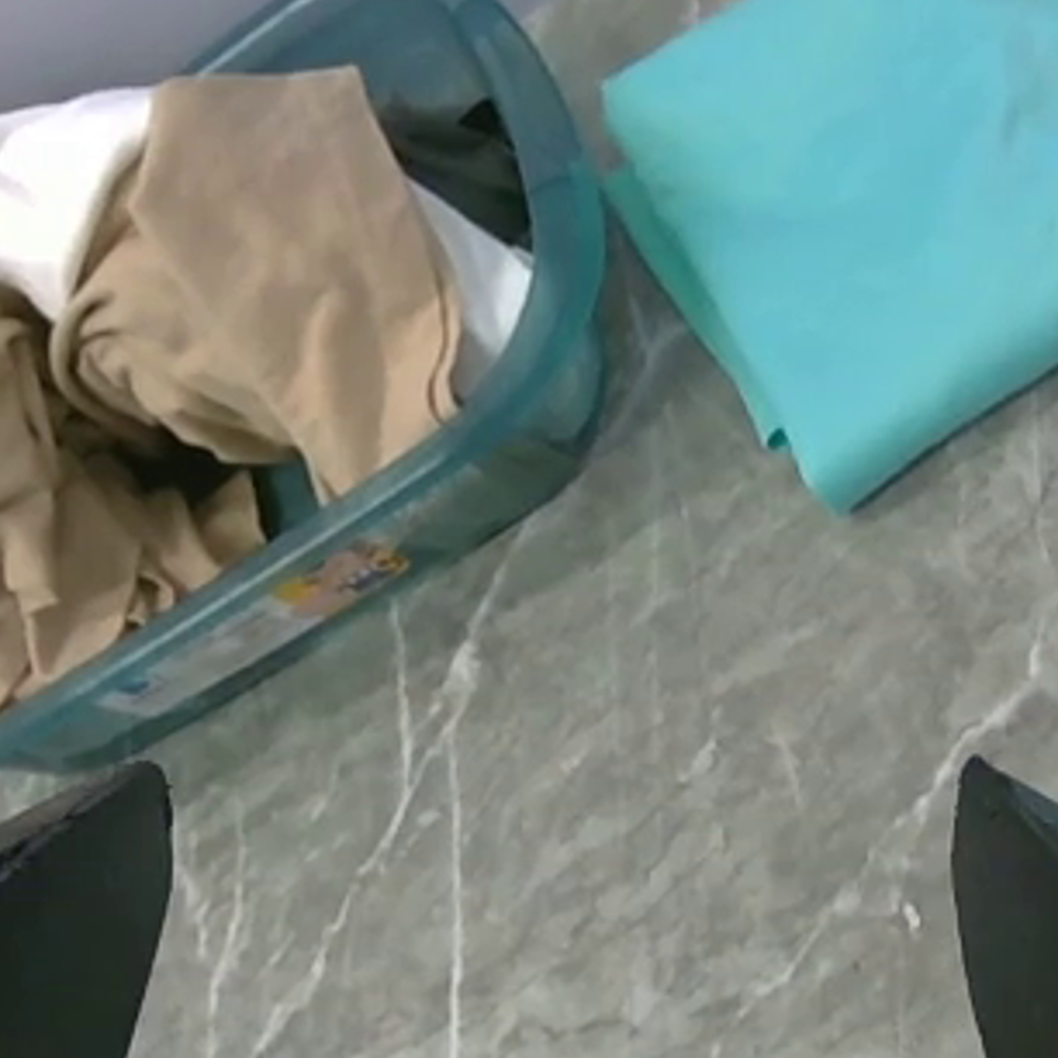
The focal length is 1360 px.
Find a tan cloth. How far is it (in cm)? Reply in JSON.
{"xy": [264, 312], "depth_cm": 43.1}
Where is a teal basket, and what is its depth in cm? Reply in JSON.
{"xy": [402, 15], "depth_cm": 50.9}
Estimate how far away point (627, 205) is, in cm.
48.8
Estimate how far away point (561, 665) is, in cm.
47.2
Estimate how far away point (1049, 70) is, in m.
0.42
